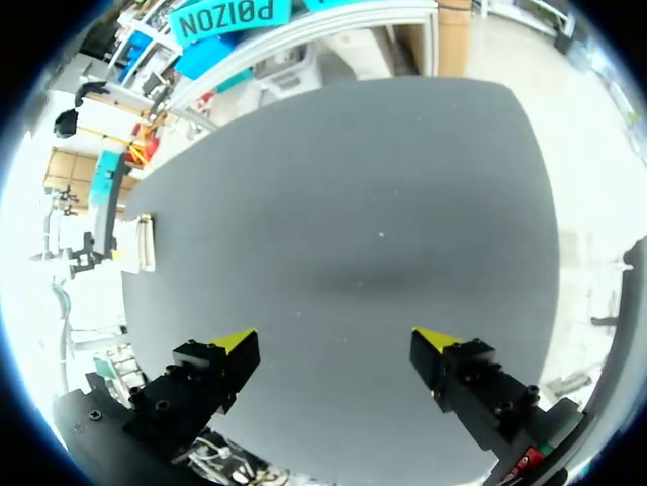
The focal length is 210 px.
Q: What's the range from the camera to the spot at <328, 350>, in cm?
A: 24.1 centimeters
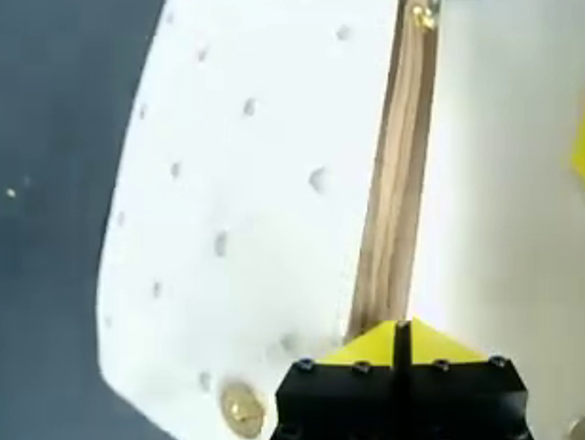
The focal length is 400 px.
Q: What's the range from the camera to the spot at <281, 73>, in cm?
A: 13.8 centimeters
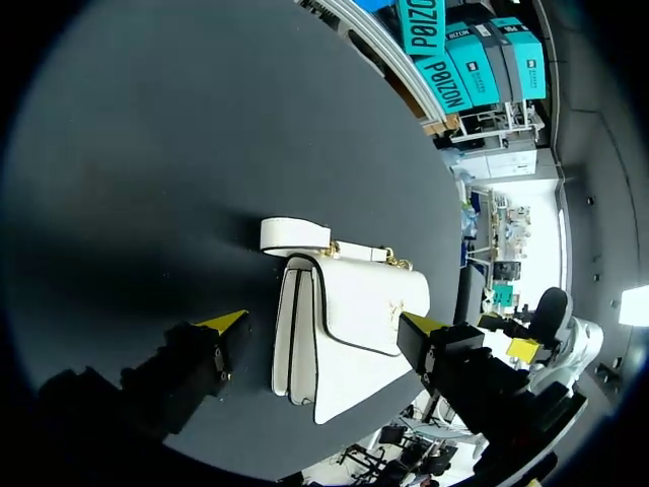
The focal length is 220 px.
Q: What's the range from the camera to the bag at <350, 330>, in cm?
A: 15.7 centimeters
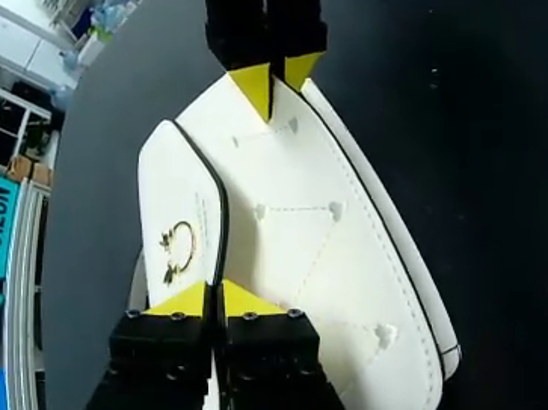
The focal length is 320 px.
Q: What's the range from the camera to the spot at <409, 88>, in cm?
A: 16.9 centimeters
